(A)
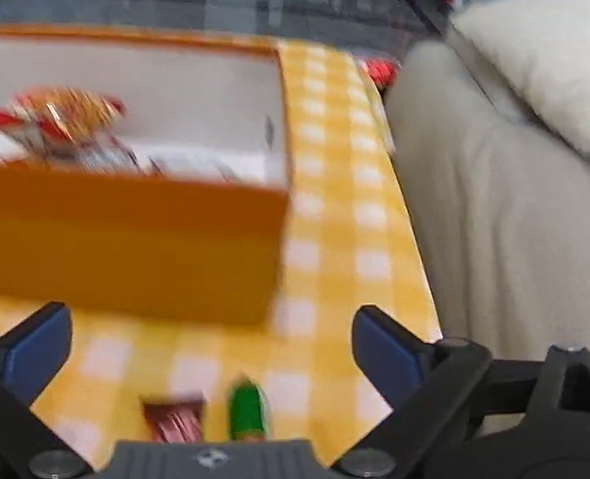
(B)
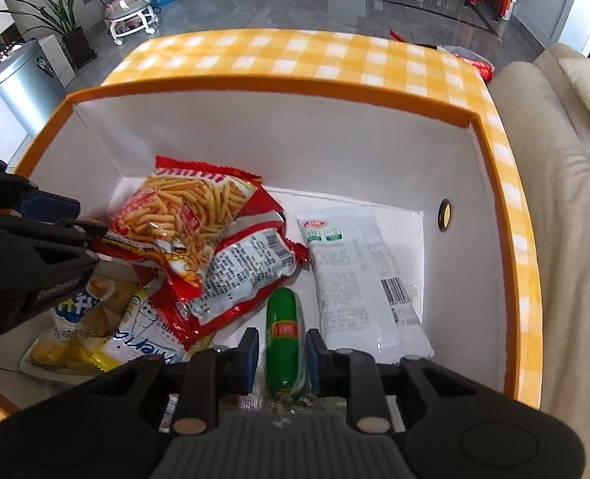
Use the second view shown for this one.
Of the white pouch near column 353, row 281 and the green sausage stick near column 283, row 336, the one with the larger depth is the white pouch.
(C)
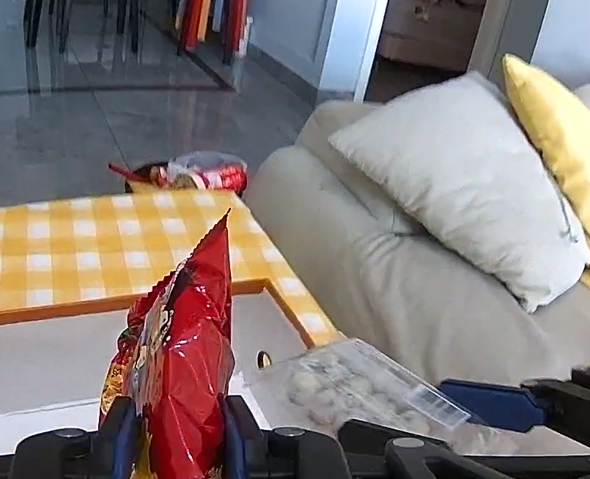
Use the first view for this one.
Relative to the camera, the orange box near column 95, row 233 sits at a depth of 28.5 centimeters.
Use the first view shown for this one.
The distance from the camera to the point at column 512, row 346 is 48.0 centimeters.
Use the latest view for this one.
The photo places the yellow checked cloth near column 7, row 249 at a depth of 55.7 centimeters.
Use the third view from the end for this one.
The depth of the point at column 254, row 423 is 27.3 centimeters.
